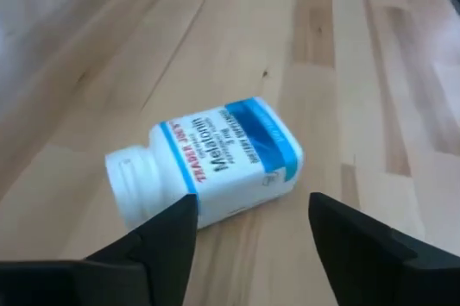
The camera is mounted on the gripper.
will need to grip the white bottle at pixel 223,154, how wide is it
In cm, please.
5 cm

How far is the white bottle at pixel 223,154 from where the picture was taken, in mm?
123 mm

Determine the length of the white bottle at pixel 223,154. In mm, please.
82 mm

